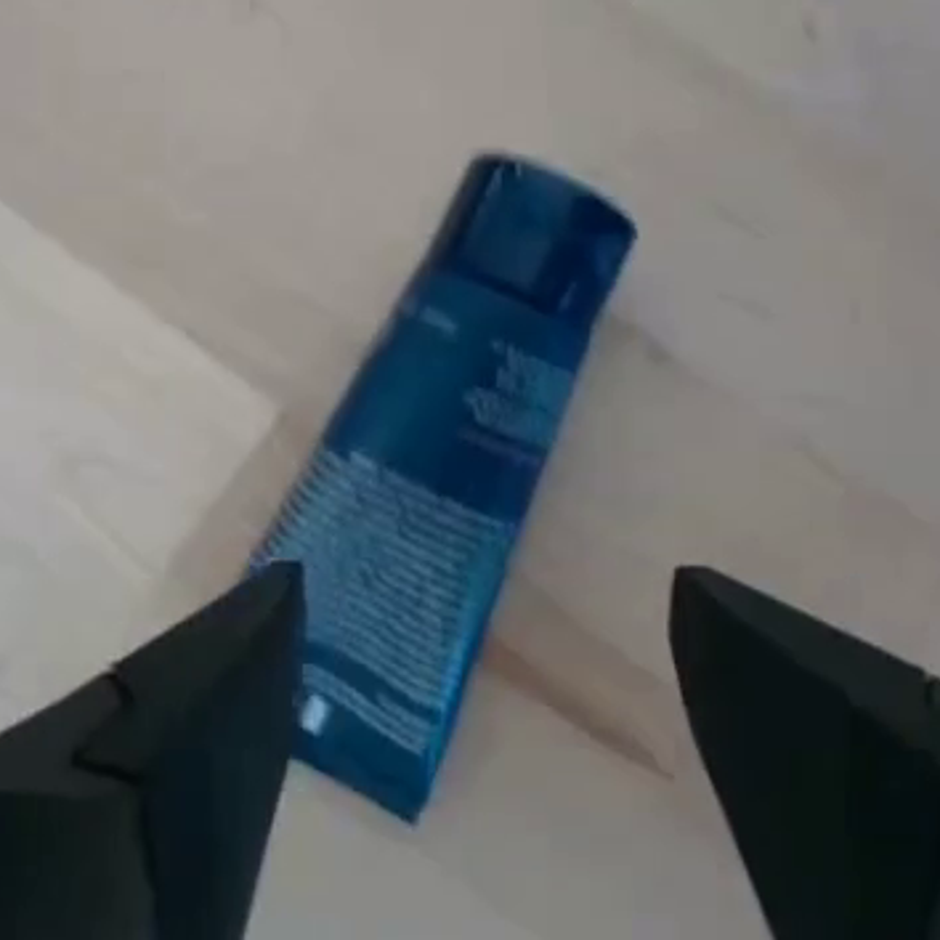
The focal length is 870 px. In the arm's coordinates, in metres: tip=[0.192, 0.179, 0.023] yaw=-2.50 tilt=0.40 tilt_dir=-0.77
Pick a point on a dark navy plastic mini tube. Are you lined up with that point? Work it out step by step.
Dark navy plastic mini tube: at (410, 497)
Going straight down, the gripper lands at: (494, 584)
Offset right in the image ≈ -0.013 m
Offset up in the image ≈ 0.012 m
Image right, in the arm's axes = (cos(yaw), sin(yaw)) = (cos(-2.50), sin(-2.50)) = (-0.801, -0.598)
Image up, in the arm's axes = (-sin(yaw), cos(yaw)) = (0.598, -0.801)
Move = offset right * image right + offset up * image up = -0.013 * (-0.801, -0.598) + 0.012 * (0.598, -0.801) = (0.018, -0.002) m
Goal = tip + move = (0.192, 0.179) + (0.018, -0.002) = (0.210, 0.177) m
Length of the move = sqrt(0.018^2 + (-0.002)^2) = 0.018 m
Lined up (within 0.02 m)? 0.018 < 0.02, so yes
